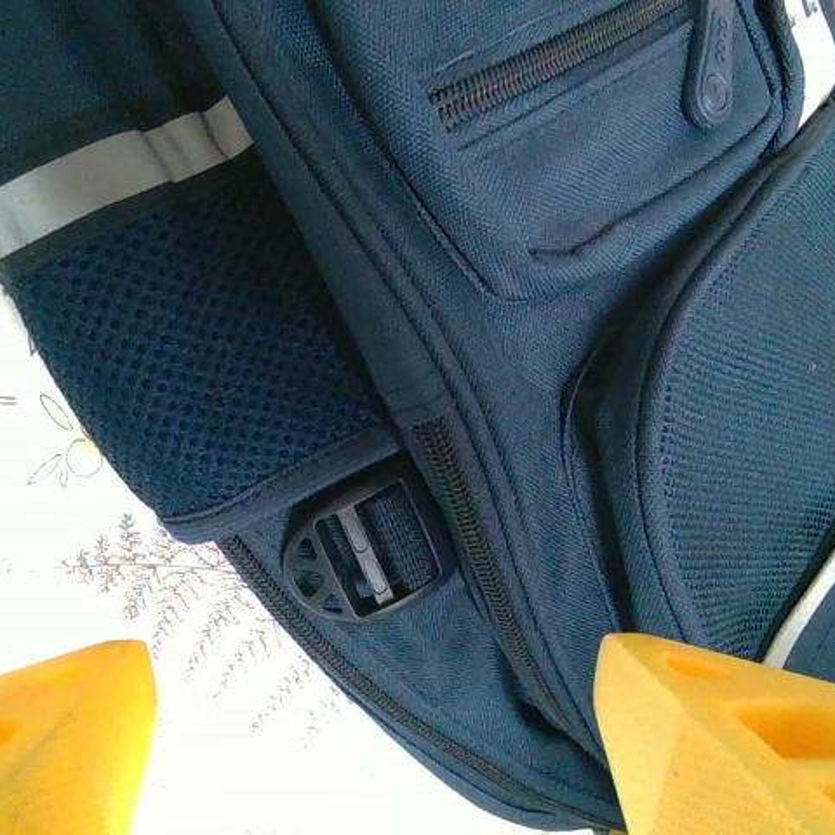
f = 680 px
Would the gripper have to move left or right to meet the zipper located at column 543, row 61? right
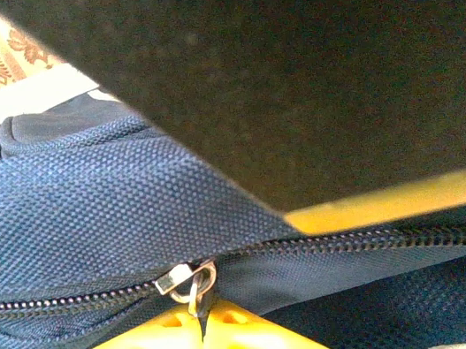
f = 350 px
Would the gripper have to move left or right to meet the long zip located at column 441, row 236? right
